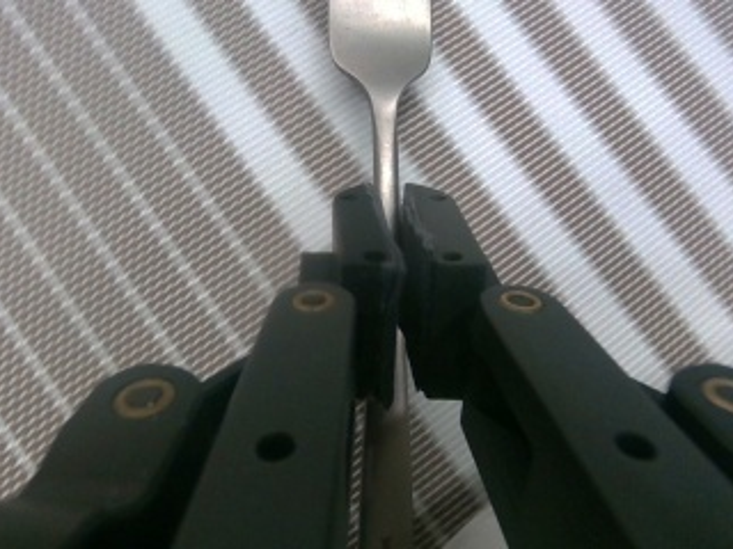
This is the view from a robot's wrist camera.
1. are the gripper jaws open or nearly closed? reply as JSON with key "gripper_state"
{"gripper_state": "nearly closed"}
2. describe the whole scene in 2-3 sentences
A black two-finger gripper is closed around the thin handle of a silver metal utensil. Beneath it is a woven surface with diagonal brown and white stripes. The utensil's wider end extends past the fingertips and is cut off by the top of the frame.
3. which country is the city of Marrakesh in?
Marrakesh is in Morocco.
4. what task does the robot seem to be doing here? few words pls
Gripping a metal utensil by its handle
5. I'd like the distance from the camera to the spot near (381, 69).
About 0.11 m.
